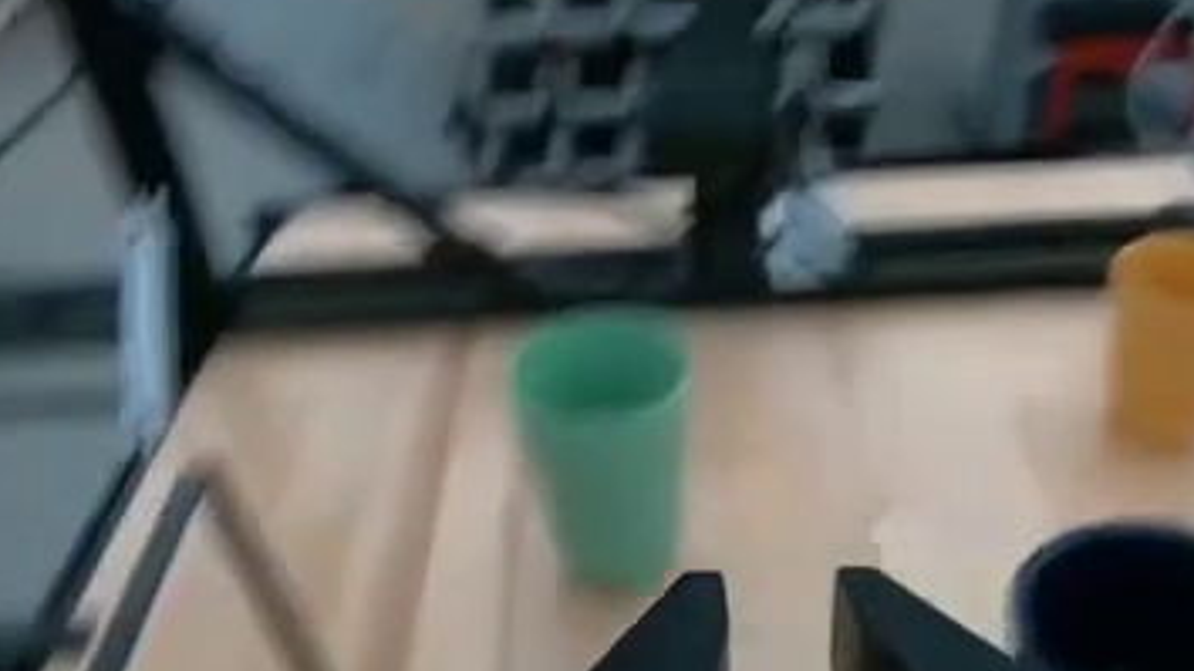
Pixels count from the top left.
grip width for the green cup near (x=602, y=359):
7.0 centimeters.
the green cup near (x=602, y=359) z distance from camera:
53.1 centimeters.
longest side of the green cup near (x=602, y=359):
13.6 centimeters.
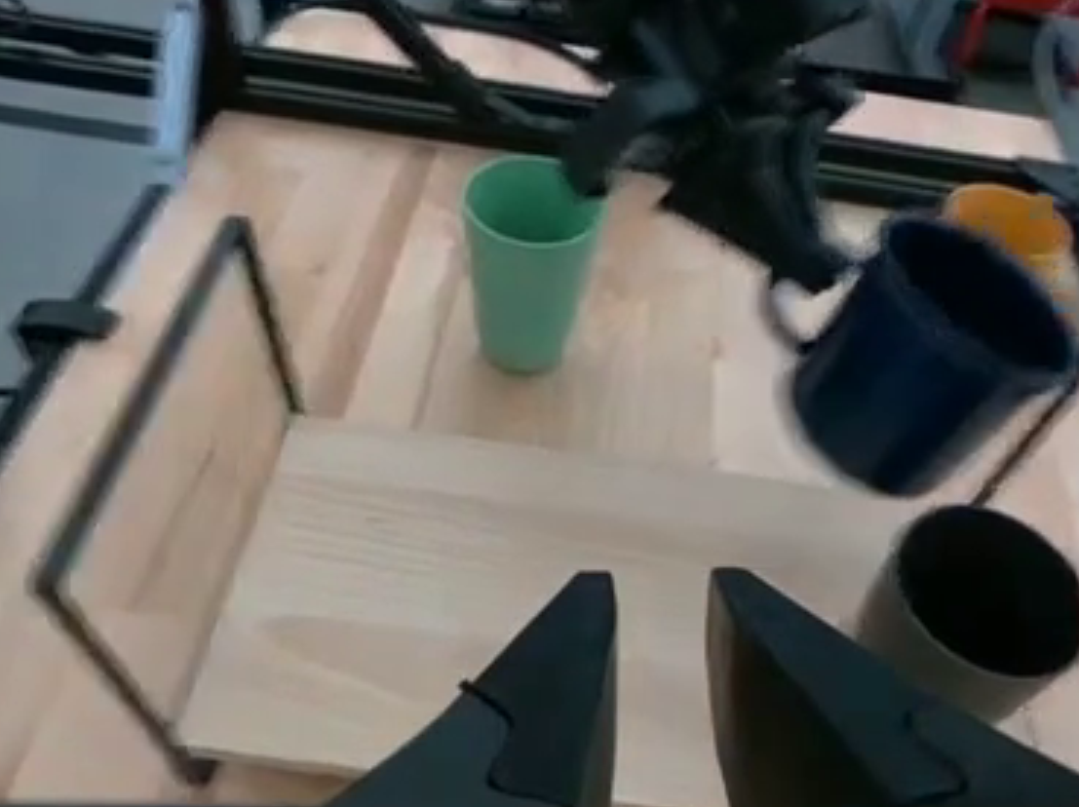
the dark mug near (x=943, y=343) z distance from camera:
35.8 centimeters.
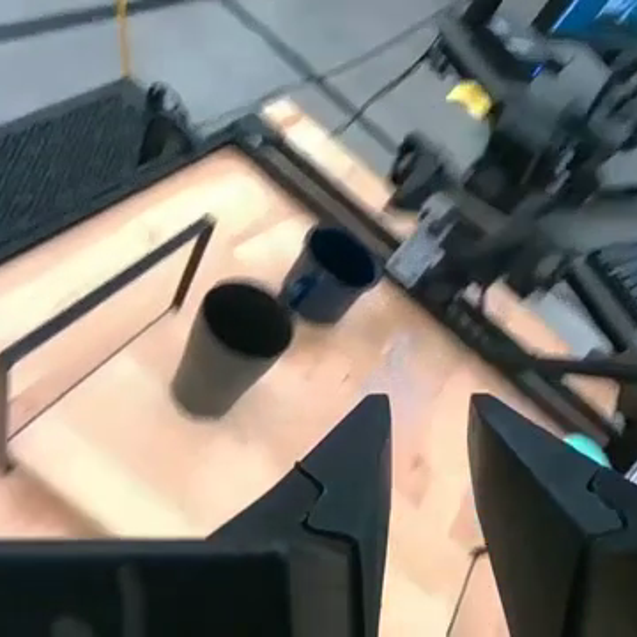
the tall black cup near (x=227, y=351) z distance from camera:
42.6 centimeters.
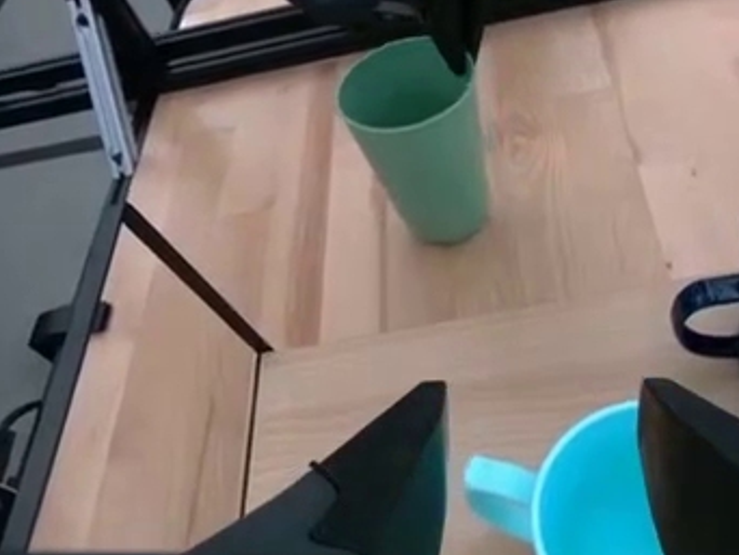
the cup near (x=407, y=102) z distance from camera:
45.7 centimeters.
